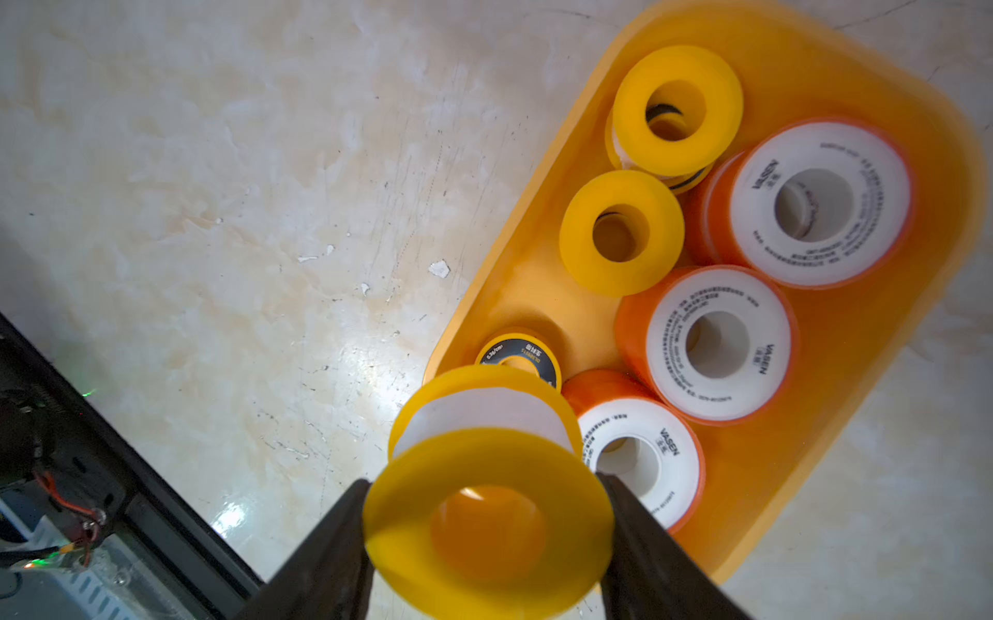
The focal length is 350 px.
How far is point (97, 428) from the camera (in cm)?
27.8
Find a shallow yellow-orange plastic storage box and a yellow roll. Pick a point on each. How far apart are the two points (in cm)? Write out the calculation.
Shallow yellow-orange plastic storage box: pixel (808, 74), depth ~ 15.4 cm
Yellow roll: pixel (680, 76), depth ~ 17.0 cm
Gap across the image ~ 4.9 cm
Depth gap = 17.0 - 15.4 = 1.6 cm
Total distance = sqrt(gap across the image**2 + depth gap**2) = sqrt(4.9**2 + 1.6**2) = 5.2 cm
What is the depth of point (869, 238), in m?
0.15
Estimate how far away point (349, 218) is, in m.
0.24
